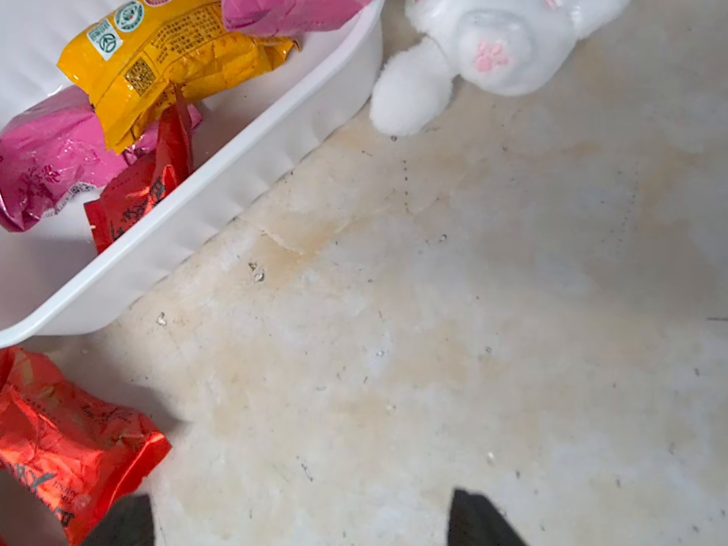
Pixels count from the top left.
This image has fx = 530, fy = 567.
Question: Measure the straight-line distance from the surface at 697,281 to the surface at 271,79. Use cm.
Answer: 20.1 cm

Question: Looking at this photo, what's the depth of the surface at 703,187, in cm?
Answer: 23.4 cm

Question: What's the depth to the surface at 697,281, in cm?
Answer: 22.8 cm

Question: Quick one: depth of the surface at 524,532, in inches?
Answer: 8.7 in

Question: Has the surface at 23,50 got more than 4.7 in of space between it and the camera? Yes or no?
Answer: yes

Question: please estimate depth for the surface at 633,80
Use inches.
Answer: 9.6 in

